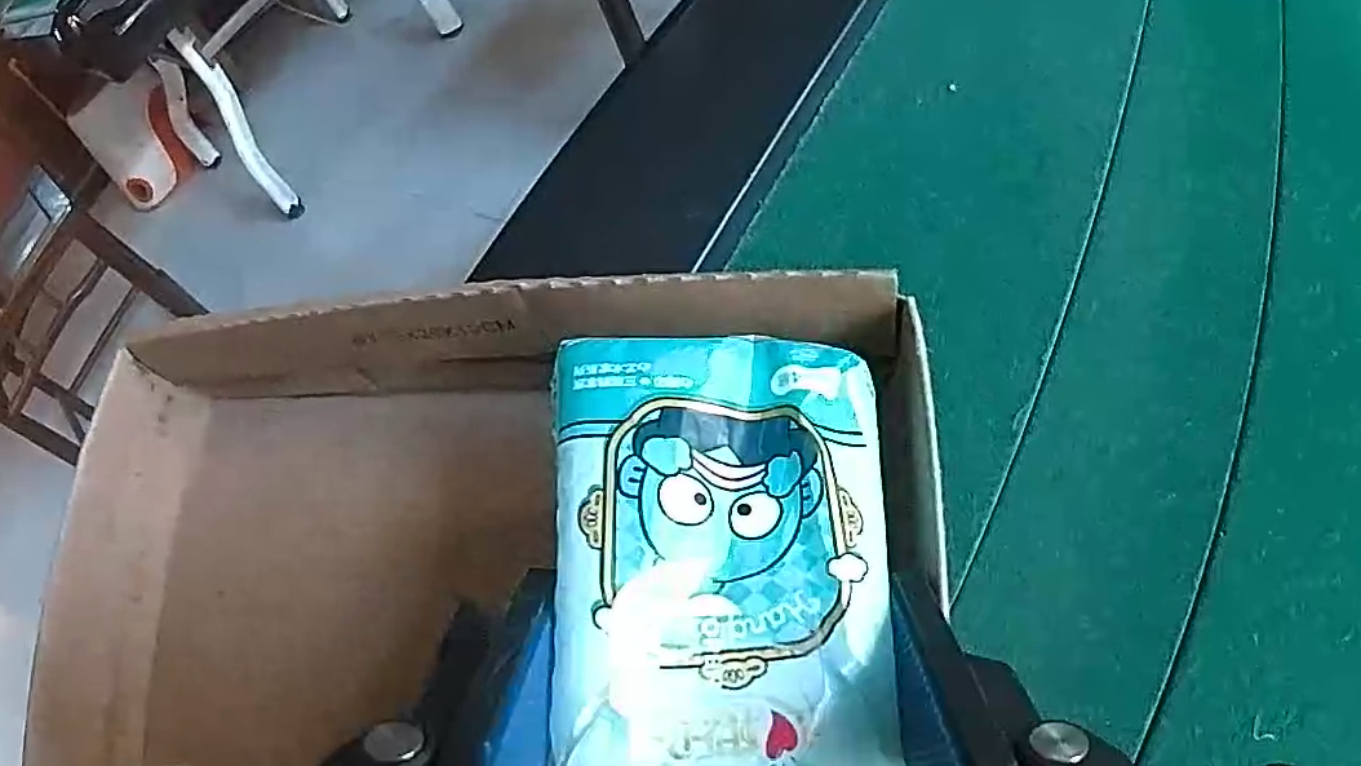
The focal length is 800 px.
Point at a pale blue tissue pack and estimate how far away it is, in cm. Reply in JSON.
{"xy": [726, 652], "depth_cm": 10.3}
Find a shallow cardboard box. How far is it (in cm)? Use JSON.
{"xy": [288, 496], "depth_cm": 18.6}
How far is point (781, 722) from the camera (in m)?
0.100
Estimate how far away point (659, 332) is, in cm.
15.7
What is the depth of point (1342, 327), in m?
0.153
